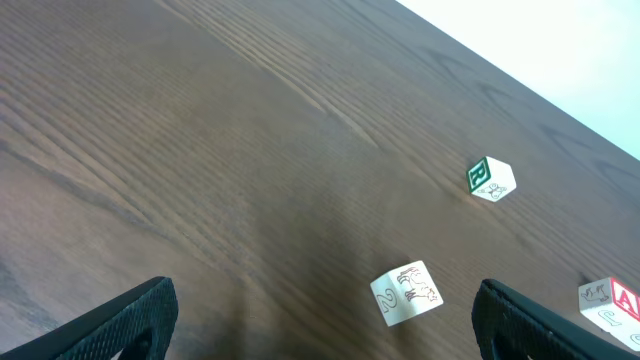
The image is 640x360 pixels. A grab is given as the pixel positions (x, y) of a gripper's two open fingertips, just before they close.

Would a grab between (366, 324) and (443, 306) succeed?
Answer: Yes

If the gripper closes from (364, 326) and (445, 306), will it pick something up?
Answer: Yes

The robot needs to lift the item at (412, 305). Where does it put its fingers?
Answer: [[381, 255], [417, 342]]

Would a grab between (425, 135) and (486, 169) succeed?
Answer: No

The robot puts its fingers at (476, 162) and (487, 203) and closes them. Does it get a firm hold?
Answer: Yes

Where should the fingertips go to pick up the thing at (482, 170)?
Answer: [[463, 169], [507, 198]]

